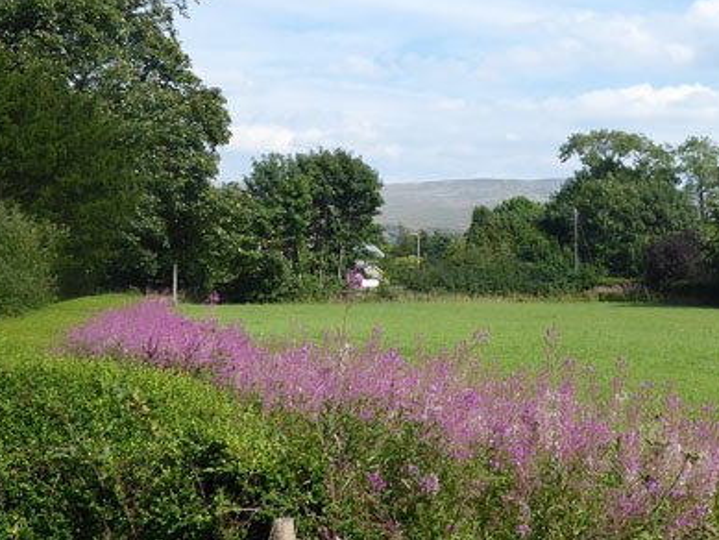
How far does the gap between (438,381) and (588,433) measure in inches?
55.5

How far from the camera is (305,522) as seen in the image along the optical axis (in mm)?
4267

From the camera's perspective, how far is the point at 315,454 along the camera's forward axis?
4.50m

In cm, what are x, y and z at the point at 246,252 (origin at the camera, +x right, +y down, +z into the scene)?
(-476, -77, 4273)

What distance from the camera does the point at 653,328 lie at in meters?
34.0

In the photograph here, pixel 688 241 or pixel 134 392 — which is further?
pixel 688 241

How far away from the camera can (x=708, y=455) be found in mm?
5373

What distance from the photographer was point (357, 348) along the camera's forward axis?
8.70 m

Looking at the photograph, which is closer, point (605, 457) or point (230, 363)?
point (605, 457)

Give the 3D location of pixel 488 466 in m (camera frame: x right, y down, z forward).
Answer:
(0.65, 0.98, 5.06)

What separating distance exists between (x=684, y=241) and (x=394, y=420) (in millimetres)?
59177

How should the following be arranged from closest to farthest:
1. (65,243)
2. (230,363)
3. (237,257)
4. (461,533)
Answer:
(461,533), (230,363), (65,243), (237,257)

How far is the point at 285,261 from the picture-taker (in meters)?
53.0

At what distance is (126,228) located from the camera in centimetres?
3490

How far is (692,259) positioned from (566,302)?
29.9 feet

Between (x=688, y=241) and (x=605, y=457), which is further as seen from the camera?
(x=688, y=241)

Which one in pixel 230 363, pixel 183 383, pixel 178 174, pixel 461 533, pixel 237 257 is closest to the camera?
pixel 461 533

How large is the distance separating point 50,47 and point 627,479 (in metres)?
31.1

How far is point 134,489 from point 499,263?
187ft

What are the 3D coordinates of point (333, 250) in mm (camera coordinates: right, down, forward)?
(-1707, -1331, 67279)

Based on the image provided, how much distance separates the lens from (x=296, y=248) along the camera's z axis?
2316 inches

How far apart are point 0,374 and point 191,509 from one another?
83.4 inches

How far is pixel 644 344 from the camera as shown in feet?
86.9
